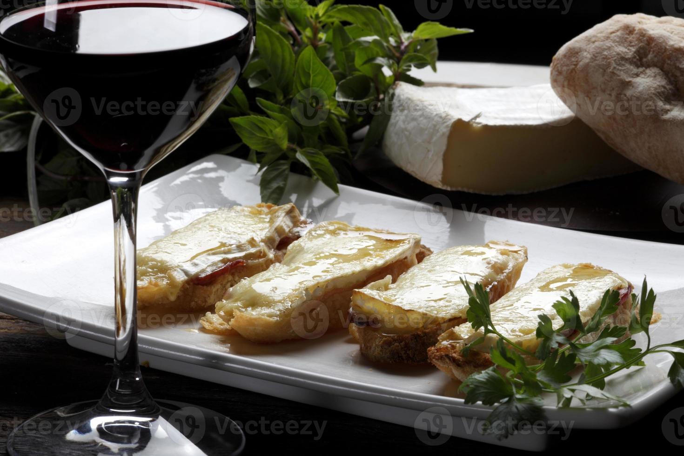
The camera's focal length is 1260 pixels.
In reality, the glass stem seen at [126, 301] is 0.7 cm wide.
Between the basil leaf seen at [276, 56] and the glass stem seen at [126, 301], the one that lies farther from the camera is the basil leaf.
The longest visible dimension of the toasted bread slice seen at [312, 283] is 9.3 cm.
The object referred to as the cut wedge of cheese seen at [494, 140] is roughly 14.8 cm long.
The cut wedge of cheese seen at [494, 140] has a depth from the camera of 72.2 cm.
